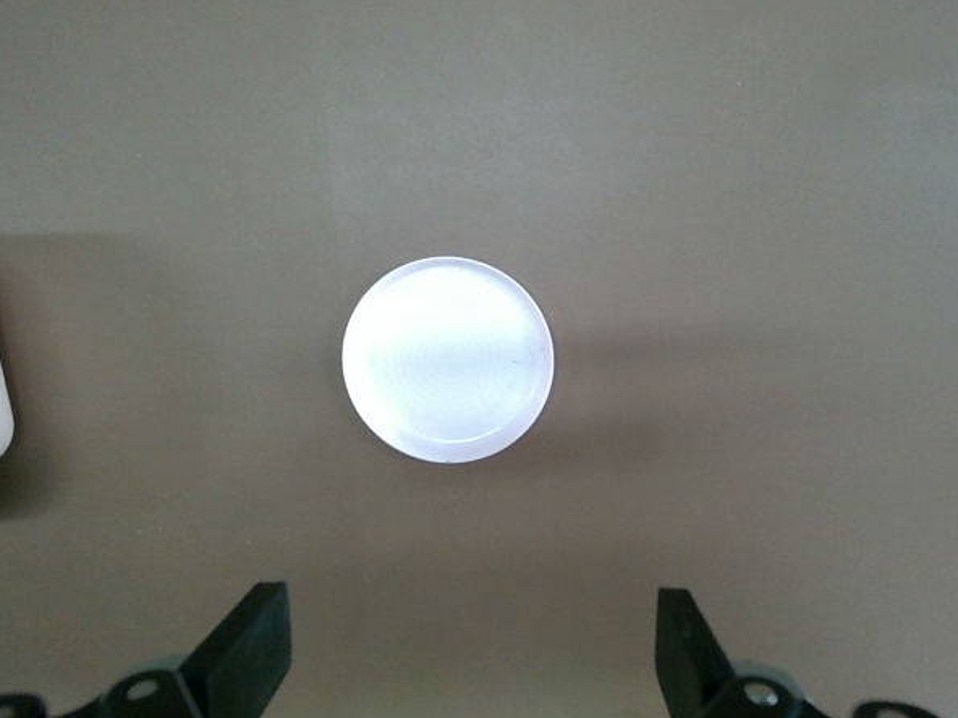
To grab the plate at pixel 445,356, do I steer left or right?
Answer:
left
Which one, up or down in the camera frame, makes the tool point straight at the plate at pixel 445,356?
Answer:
up
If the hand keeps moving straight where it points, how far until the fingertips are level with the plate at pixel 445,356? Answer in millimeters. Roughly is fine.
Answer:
407 millimeters
